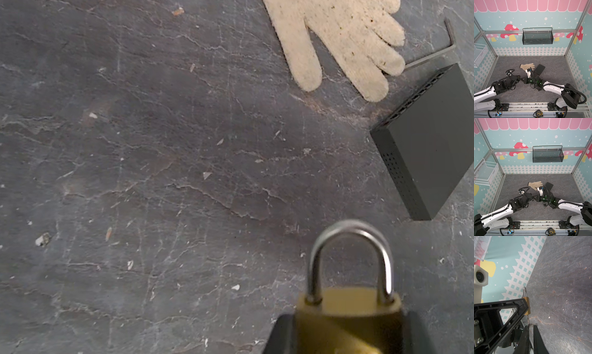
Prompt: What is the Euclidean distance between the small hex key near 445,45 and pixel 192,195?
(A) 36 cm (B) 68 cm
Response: A

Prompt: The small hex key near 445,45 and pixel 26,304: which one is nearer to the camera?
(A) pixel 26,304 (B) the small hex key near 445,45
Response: A

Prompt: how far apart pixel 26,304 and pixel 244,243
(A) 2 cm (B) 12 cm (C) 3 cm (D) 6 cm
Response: B

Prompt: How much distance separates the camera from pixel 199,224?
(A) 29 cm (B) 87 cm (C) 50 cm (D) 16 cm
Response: A

